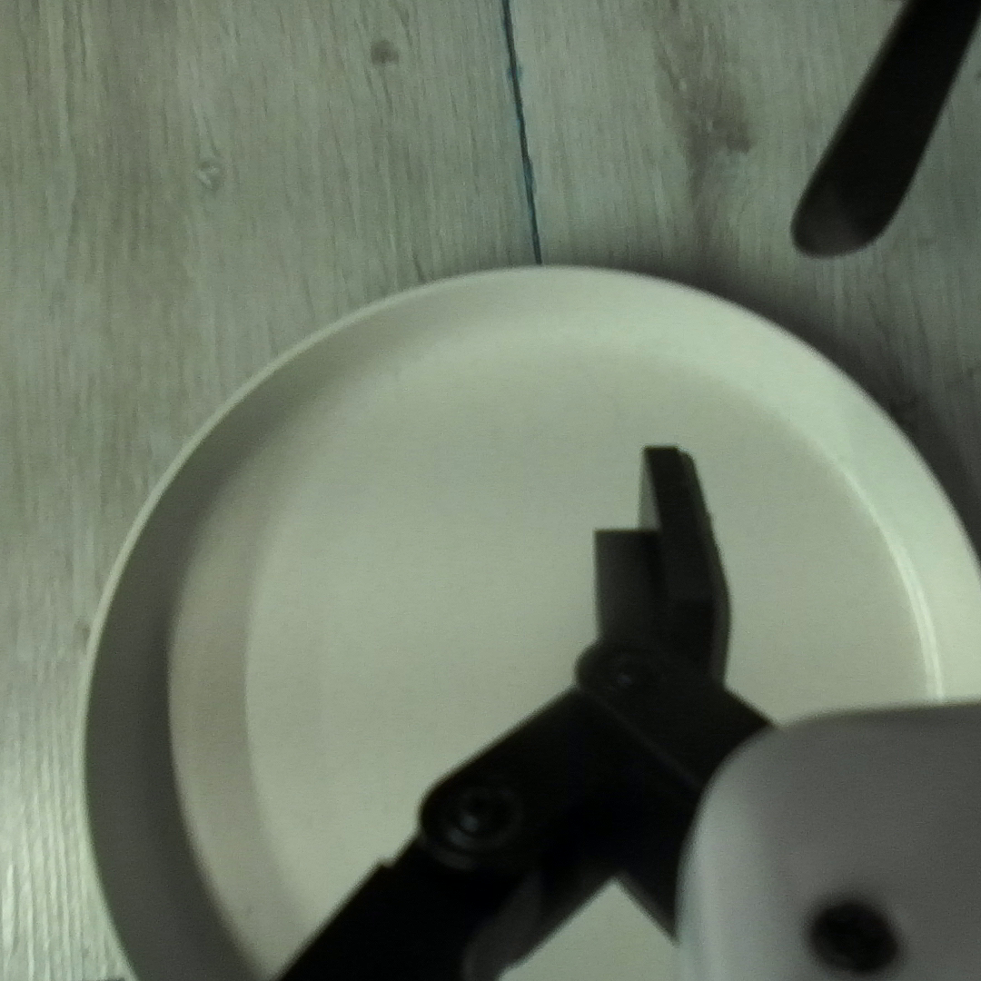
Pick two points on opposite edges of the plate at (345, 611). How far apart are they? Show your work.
Actual span: about 23.6 cm
Edges: (86, 731), (892, 422)
Span in pixels = sqrt((892 - 86)^2 + (731 - 422)^2) = 863 px
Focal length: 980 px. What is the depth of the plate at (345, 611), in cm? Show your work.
Depth = focal length * actual span / span in pixels = 980 * 23.6 / 863 = 26.8 cm
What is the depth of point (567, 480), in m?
0.292
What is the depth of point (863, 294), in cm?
31.1
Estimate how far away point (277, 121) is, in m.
0.299
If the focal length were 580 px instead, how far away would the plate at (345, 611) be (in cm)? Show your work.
Depth = focal length * actual span / span in pixels = 580 * 23.6 / 863 = 15.9 cm
